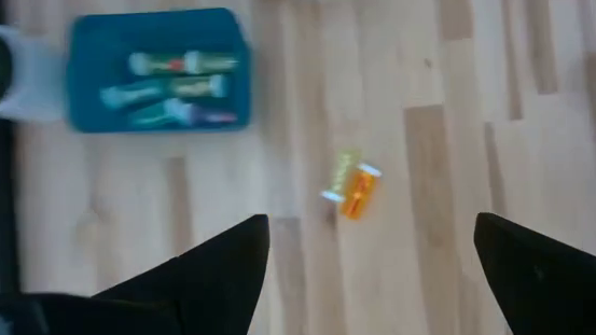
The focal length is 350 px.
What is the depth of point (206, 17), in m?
0.36
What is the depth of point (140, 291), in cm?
6.1
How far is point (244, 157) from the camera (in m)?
0.41
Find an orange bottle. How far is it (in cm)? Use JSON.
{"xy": [364, 178], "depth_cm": 39.5}
